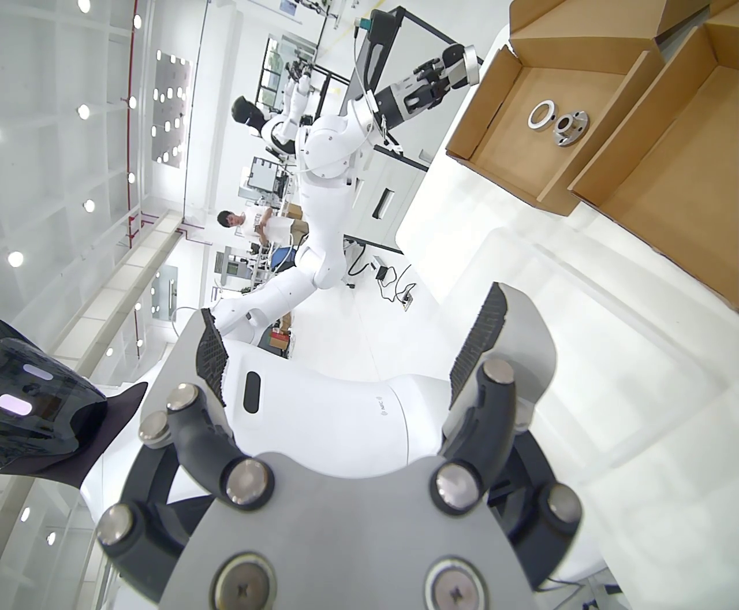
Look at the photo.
Q: Identify whichever of the point at x=506, y=197 and the point at x=91, y=553 lies farther from the camera.
A: point at x=91, y=553
Q: Compare the depth of the point at x=521, y=35 and the point at x=68, y=237. Which is farther?
A: point at x=68, y=237
Q: Report the depth value at the point at x=330, y=409. Report lengths in mm.
A: 440
Q: i need the depth for the point at x=293, y=376
Report lengths in mm.
A: 455
Q: Report the depth value at the point at x=264, y=68. Report lengths in mm.
A: 3823
Q: Tell me the distance between the point at x=264, y=68 and the point at x=330, y=409. Report lengths in mm.
A: 4993
